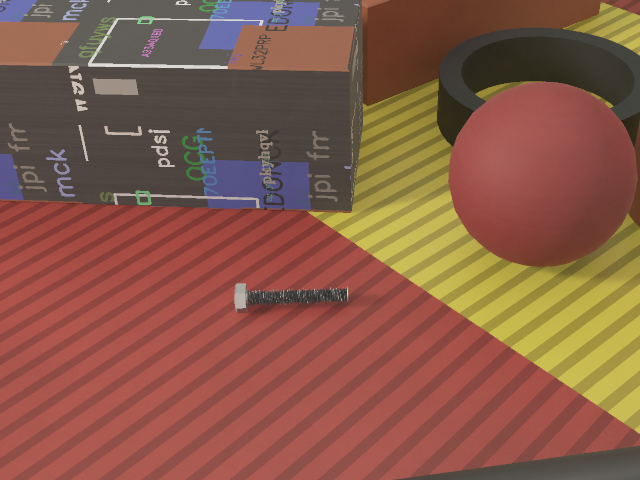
the spot at (320, 1) vs the bolt at (285, 296) farther: The spot at (320, 1)
more distant of the ball at (542, 174) / the spot at (69, 99): The spot at (69, 99)
the spot at (0, 239) observed depth: 384 millimetres
